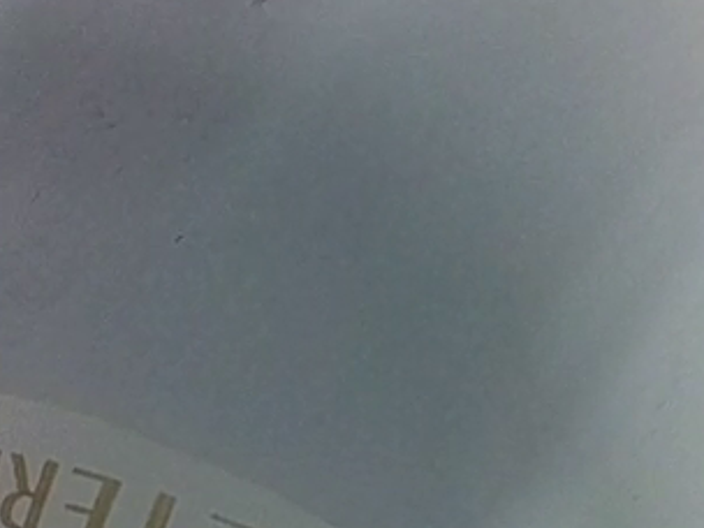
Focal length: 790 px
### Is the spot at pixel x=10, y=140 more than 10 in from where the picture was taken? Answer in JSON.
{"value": false}

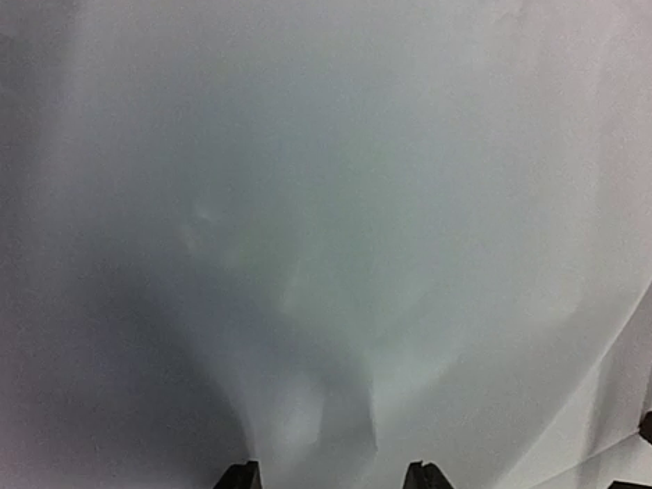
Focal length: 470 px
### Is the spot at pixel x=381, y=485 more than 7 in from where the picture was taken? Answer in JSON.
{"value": false}

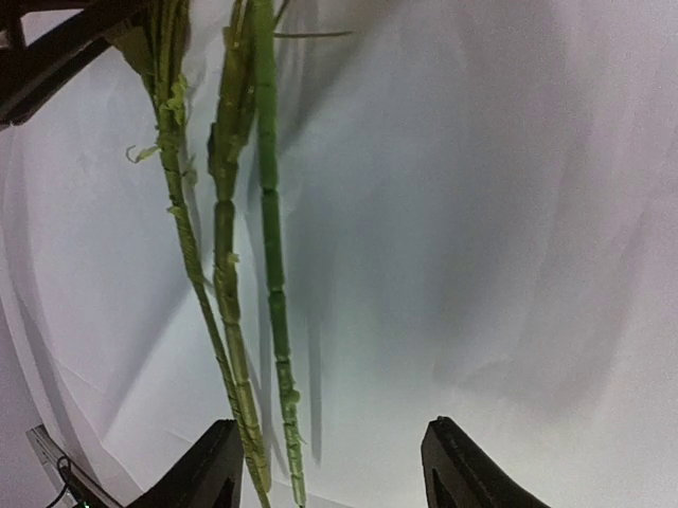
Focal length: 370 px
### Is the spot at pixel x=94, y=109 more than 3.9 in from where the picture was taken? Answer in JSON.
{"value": true}

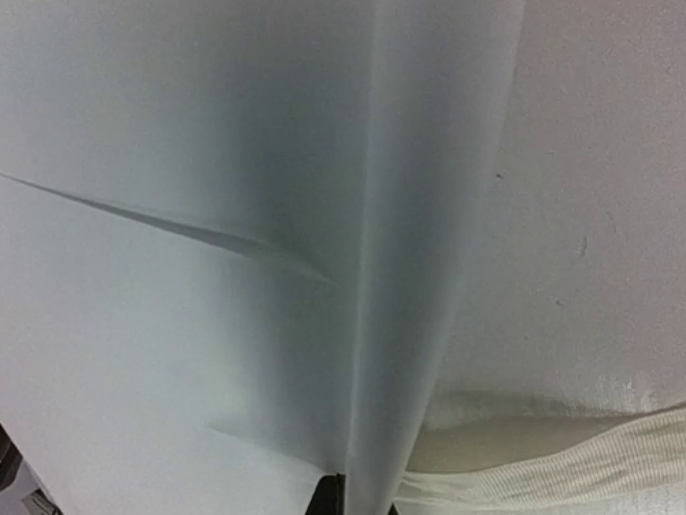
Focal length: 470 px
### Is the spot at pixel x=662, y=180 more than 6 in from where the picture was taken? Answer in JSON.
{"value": false}

